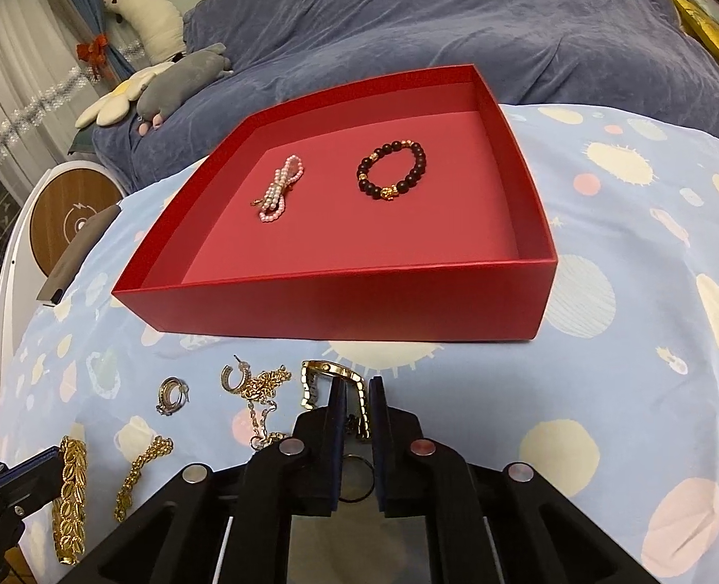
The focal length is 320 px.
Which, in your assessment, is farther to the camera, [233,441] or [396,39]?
[396,39]

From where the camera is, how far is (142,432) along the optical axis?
5.85 inches

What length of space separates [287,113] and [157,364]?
0.875 feet

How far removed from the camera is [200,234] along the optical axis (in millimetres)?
242

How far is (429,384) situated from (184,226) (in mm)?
219

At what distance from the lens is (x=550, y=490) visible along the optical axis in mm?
54

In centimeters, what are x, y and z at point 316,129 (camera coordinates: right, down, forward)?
(-4.4, -17.1, 29.9)

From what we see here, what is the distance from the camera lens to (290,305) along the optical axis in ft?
0.42

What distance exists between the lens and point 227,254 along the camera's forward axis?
224 millimetres

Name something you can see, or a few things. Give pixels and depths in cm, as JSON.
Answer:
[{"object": "gold watch", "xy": [327, 373], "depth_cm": 13.2}]

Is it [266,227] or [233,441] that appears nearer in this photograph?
[233,441]

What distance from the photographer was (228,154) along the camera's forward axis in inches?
10.72

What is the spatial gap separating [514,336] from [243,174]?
0.29 metres

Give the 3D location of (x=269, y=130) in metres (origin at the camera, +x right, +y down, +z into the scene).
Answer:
(-0.098, -0.178, 0.306)

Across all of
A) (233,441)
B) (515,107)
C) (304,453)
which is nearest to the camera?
(304,453)

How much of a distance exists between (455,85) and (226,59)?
1.26m

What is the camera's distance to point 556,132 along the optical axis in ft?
0.69

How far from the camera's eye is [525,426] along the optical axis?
0.338 feet
